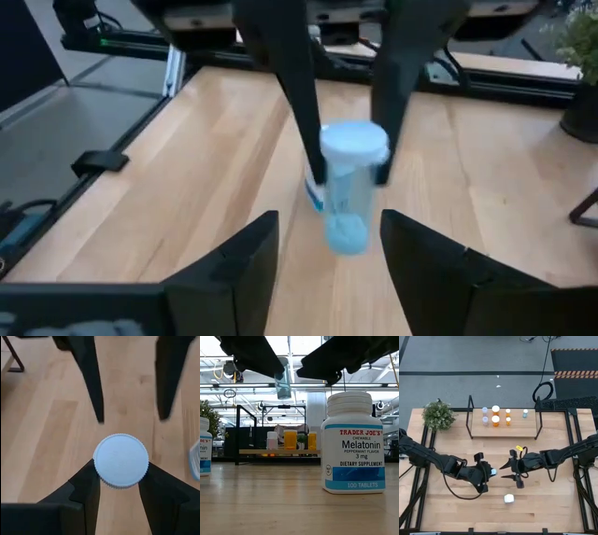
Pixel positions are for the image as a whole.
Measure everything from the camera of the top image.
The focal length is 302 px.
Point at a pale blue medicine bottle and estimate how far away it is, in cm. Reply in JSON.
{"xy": [353, 191], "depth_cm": 12.4}
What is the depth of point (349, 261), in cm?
27.7
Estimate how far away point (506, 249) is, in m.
0.290
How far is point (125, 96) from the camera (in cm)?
196.8
